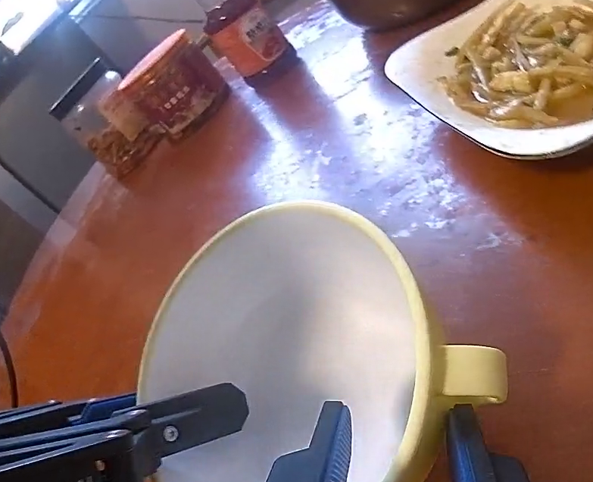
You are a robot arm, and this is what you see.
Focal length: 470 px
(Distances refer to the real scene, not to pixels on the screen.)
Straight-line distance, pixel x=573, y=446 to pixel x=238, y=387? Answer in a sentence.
From pixel x=573, y=446 to pixel x=238, y=387 it is 12.3 cm.

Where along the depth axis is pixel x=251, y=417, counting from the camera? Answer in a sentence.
In this image, the depth of pixel x=251, y=417 is roughly 16.9 cm.

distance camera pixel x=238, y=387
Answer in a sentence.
The estimated depth of pixel x=238, y=387 from the camera is 17.2 cm.

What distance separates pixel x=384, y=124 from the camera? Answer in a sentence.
Pixel x=384, y=124 lies at roughly 29.5 cm from the camera.

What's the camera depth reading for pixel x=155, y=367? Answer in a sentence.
The camera is separated from pixel x=155, y=367 by 16.6 cm.

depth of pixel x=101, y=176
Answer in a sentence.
Measured from the camera, pixel x=101, y=176 is 67.9 cm away.

